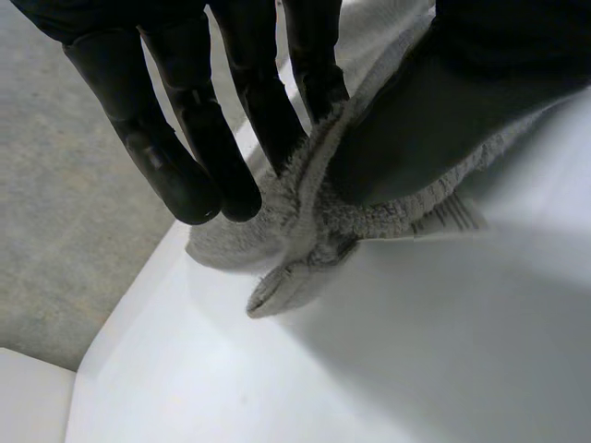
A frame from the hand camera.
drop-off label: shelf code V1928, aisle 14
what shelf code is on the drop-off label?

the shelf code is V1928.

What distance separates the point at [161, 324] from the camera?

14.3 inches

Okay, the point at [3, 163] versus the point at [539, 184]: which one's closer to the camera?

The point at [539, 184]

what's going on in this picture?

a black robotic hand is holding a fuzzy grey cloth over a smooth white surface, with a grey floor off to the side.

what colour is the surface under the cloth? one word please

white

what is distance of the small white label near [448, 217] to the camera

6.3 inches

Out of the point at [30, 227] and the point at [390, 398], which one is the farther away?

The point at [30, 227]

